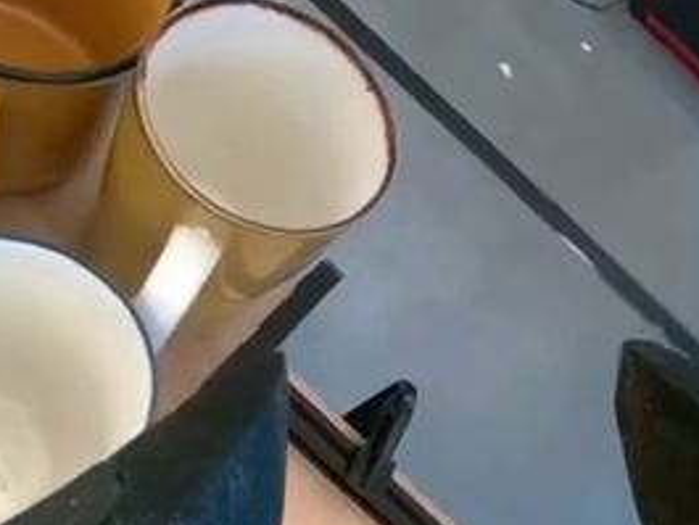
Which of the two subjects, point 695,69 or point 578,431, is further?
point 695,69

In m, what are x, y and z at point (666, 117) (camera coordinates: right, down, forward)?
(0.886, -0.406, 2.358)

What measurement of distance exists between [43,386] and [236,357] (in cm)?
9.7

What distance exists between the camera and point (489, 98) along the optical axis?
205.6cm

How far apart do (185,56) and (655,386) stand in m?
0.223

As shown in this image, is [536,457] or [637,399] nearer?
[637,399]

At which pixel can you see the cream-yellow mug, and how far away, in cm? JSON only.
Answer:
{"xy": [251, 146], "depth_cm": 28.7}

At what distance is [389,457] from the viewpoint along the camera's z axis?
531 millimetres

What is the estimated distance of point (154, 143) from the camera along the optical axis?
26.3cm

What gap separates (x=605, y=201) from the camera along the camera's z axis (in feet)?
6.894

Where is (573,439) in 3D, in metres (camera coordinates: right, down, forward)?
(0.464, 0.365, 1.757)

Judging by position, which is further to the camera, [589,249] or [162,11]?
[589,249]

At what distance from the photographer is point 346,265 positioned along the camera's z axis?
166.8 cm

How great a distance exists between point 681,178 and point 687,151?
100 mm

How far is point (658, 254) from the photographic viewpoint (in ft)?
6.931

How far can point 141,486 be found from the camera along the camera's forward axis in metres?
0.070

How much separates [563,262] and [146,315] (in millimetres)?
1781

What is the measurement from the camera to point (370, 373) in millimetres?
1596
